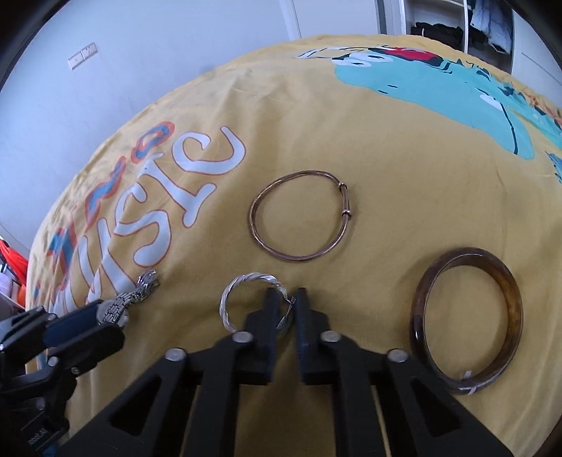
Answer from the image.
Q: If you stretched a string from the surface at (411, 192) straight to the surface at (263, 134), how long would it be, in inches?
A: ~5 inches
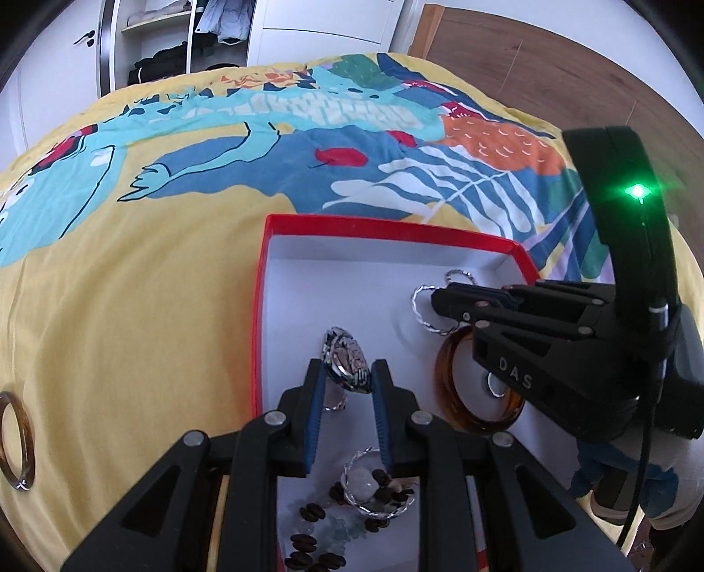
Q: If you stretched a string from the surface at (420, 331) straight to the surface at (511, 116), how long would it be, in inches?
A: ~27 inches
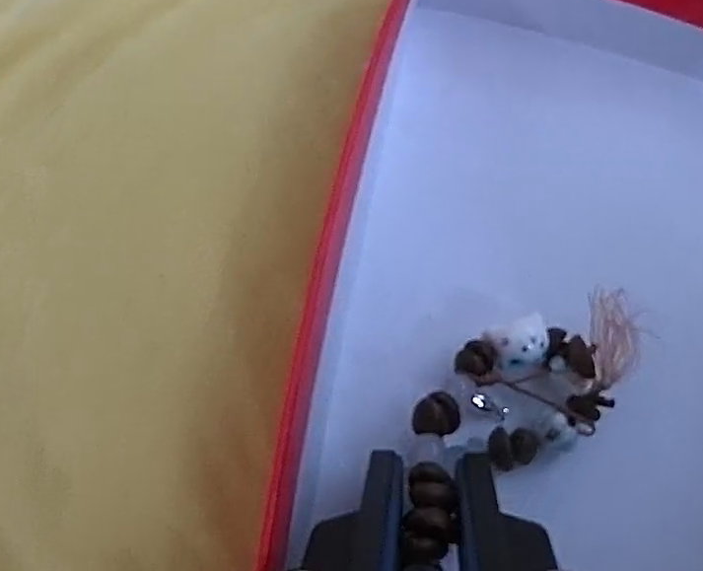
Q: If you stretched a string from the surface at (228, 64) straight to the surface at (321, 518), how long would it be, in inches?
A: ~5 inches
